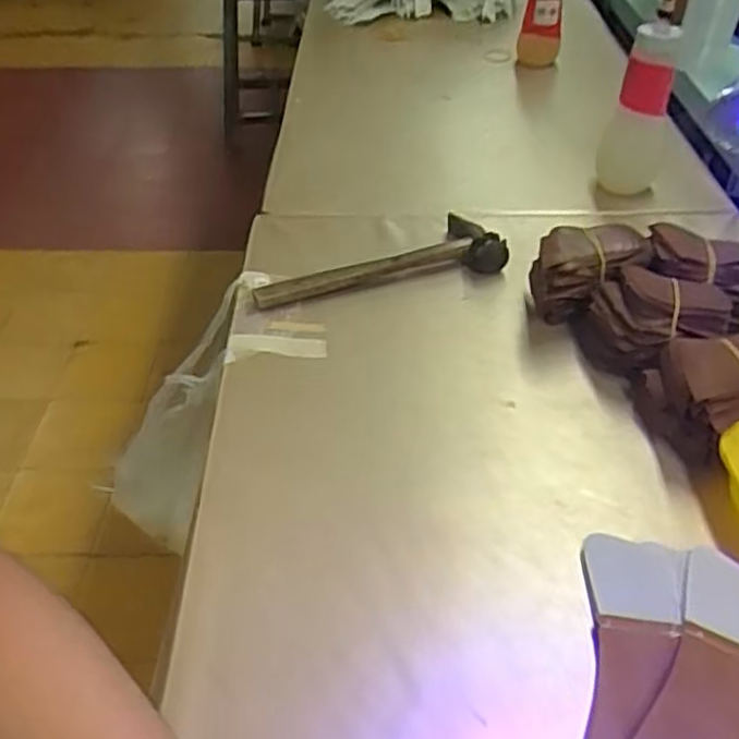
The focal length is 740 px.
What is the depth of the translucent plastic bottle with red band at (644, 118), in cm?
81.0
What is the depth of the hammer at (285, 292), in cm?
72.5
